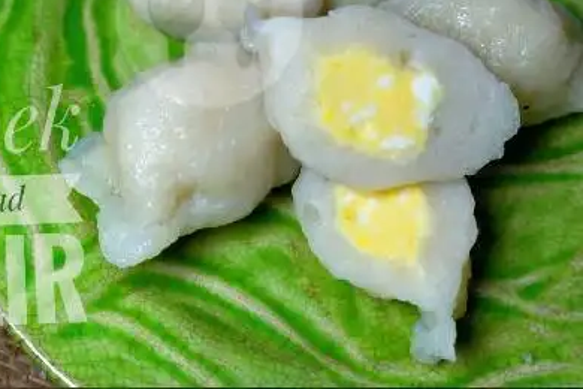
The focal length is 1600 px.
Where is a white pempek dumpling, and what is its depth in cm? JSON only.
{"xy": [380, 97], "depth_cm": 35.4}
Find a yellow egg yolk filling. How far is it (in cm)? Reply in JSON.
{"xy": [375, 102], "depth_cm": 35.4}
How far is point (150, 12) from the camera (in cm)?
40.4
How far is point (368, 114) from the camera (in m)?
0.353
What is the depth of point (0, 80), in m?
0.381
